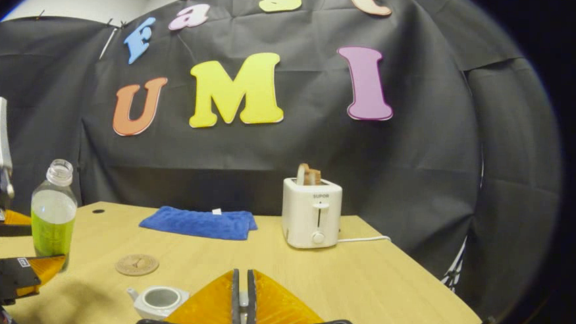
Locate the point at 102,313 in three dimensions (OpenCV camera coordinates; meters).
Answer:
(-0.238, 0.223, 0.133)

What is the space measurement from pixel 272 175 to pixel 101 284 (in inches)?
24.09

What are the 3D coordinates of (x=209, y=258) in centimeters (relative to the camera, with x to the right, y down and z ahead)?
(-15.8, 22.5, 38.5)

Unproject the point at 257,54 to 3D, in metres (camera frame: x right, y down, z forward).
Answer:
(-0.089, -0.475, 0.739)

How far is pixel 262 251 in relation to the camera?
0.448m

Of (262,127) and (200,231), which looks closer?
(200,231)

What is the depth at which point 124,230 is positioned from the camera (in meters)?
0.469

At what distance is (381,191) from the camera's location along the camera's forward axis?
0.691 metres

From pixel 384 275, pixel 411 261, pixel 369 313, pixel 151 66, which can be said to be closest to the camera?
pixel 369 313

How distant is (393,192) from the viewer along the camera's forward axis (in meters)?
0.676

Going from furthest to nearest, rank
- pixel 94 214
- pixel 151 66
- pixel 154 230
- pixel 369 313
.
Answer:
pixel 151 66, pixel 94 214, pixel 154 230, pixel 369 313

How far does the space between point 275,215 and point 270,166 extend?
7.73 inches

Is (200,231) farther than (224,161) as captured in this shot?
No

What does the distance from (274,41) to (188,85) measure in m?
0.402

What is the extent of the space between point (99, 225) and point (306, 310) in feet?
2.410

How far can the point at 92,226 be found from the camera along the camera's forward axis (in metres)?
0.444

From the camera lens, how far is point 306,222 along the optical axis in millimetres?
469

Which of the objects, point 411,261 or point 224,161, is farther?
point 224,161

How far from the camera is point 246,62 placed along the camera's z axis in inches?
29.31

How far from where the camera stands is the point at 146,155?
2.593 feet

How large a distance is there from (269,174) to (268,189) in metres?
0.060

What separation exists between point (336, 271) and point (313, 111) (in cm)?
53.8

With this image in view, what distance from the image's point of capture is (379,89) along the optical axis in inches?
25.49
